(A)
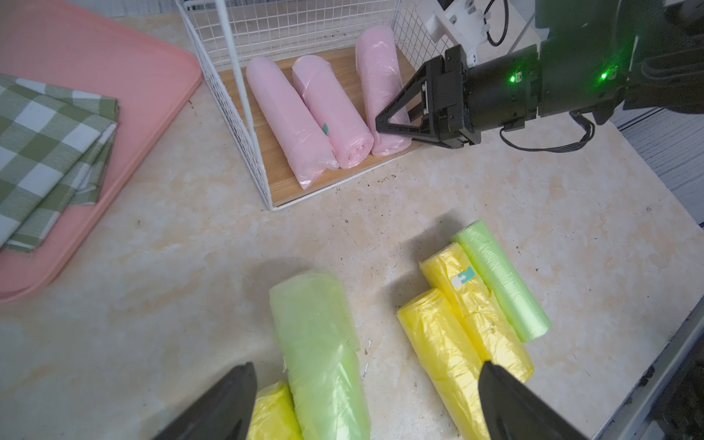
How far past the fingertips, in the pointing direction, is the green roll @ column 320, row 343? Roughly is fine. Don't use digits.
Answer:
Eight centimetres
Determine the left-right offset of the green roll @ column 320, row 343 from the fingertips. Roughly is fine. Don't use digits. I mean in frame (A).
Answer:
Left by three centimetres
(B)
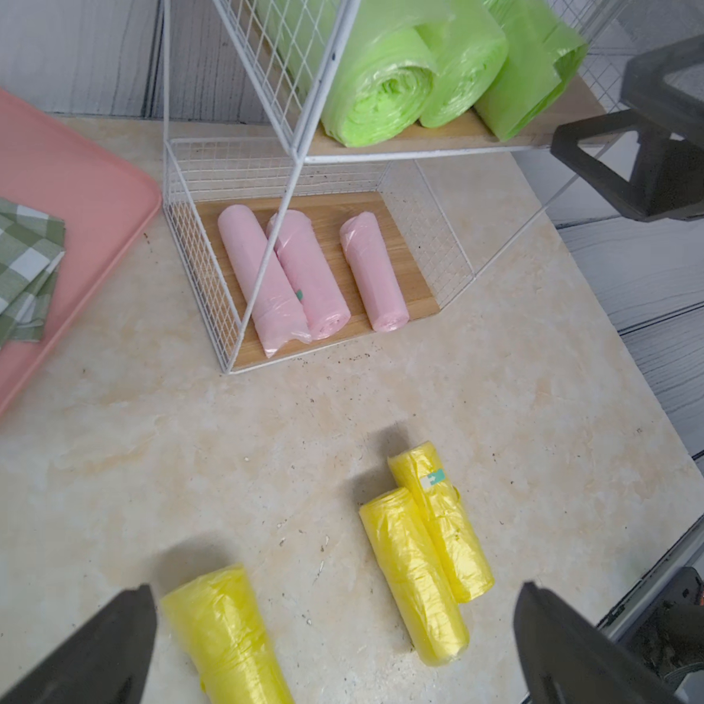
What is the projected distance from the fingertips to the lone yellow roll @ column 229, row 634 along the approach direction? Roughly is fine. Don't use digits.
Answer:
Eleven centimetres
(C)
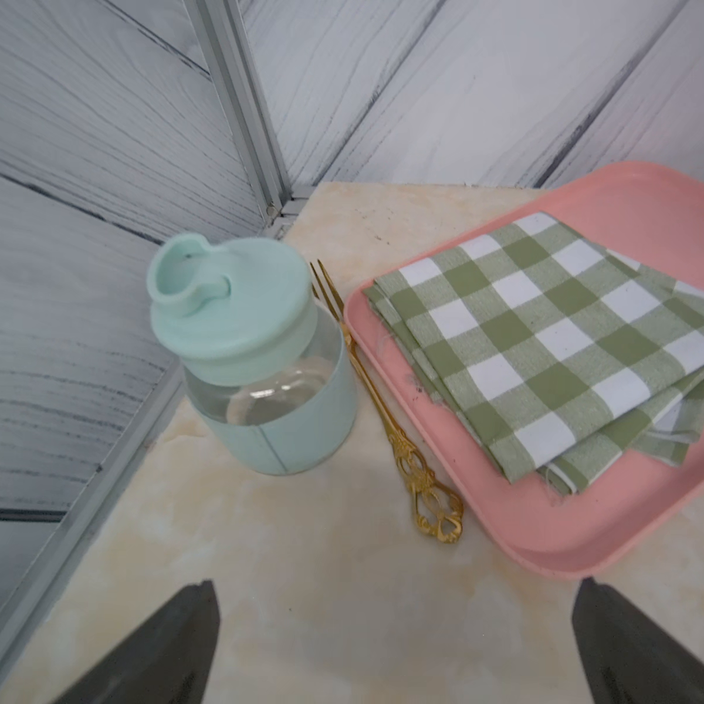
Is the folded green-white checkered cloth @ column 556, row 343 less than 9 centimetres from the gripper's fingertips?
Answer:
No
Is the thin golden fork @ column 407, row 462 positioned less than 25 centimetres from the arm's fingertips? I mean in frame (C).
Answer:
Yes
